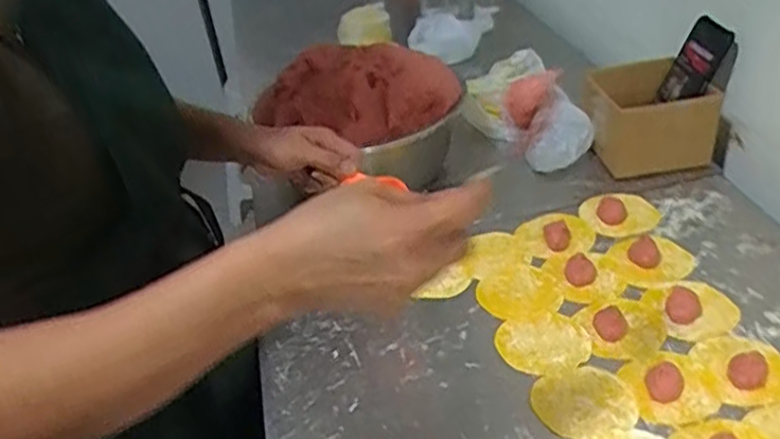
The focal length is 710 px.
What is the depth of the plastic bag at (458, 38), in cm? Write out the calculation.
Opposite edges: (412, 28), (492, 28)
Physical span: about 13.7 cm
Apparent span = 492 - 412 = 80 px
Distance from the camera = focal length * physical span / apparent span = 710 * 13.7 / 80 = 121.6 cm
